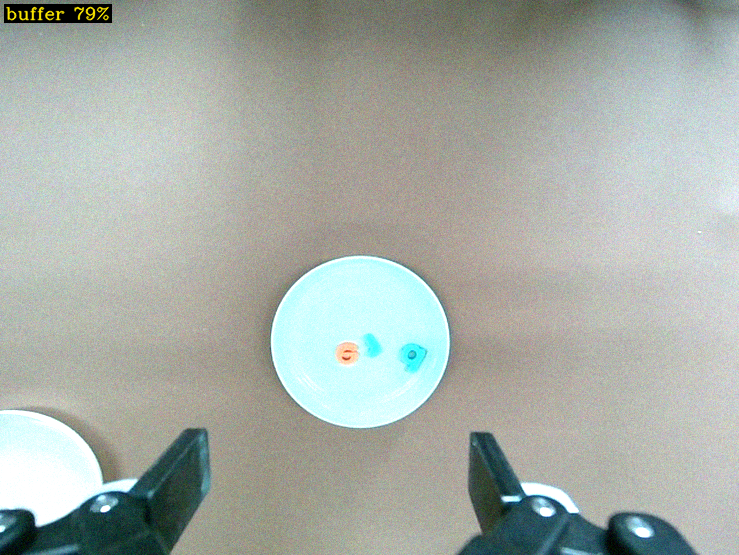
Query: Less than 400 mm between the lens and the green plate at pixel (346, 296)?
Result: No
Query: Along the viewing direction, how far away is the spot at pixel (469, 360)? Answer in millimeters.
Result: 525 mm
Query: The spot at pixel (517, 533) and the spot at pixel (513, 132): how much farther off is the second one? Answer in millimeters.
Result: 389 mm
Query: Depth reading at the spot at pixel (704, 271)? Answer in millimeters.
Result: 506 mm
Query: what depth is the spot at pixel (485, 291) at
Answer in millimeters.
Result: 513 mm
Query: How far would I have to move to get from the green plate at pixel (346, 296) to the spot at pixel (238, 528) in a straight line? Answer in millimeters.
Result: 333 mm
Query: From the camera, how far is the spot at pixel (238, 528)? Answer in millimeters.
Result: 562 mm
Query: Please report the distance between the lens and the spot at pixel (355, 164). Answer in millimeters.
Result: 492 mm
